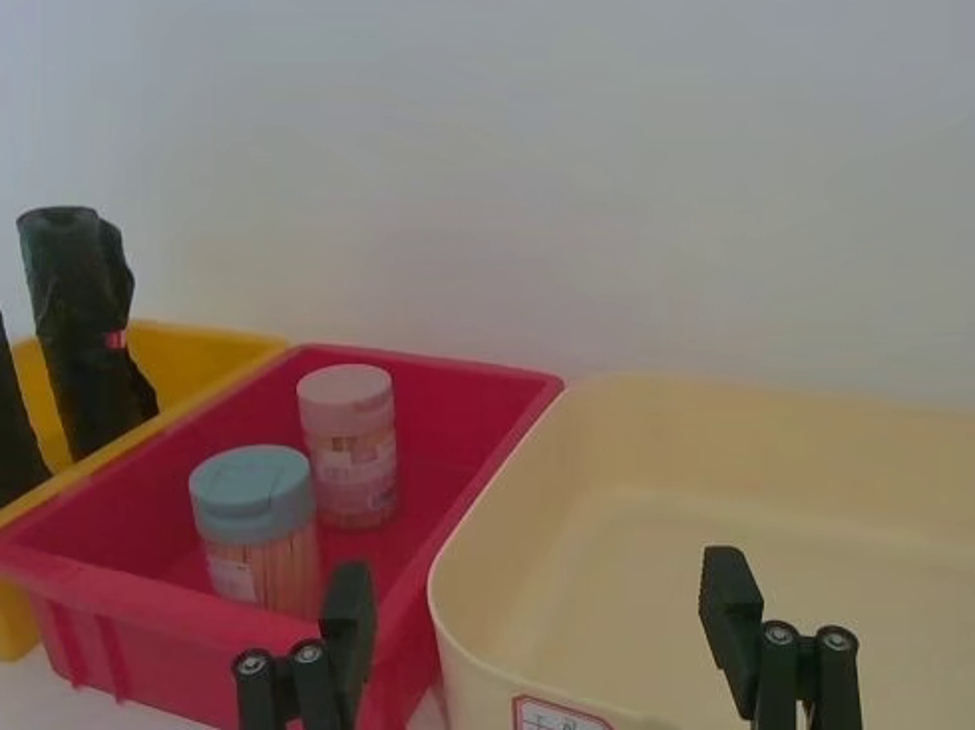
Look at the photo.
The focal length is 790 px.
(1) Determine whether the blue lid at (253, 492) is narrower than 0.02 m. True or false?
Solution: False
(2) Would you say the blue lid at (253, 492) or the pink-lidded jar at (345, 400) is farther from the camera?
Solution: The pink-lidded jar
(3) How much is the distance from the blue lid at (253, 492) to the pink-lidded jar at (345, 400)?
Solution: 3.6 in
